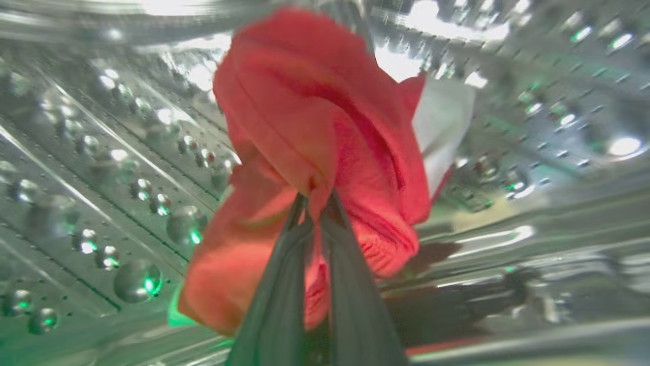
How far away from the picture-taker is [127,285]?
0.16 metres

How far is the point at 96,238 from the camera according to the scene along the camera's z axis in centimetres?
16.0

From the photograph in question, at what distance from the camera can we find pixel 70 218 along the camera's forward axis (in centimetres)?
15.6

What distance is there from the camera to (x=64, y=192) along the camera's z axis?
16.0 cm

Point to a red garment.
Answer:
(315, 117)

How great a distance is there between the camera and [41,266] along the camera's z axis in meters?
0.14

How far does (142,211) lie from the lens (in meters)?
0.18

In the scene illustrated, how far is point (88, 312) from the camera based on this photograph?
0.15 m

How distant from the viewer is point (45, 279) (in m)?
0.14

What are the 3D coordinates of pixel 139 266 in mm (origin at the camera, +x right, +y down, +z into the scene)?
(-123, 60, 166)
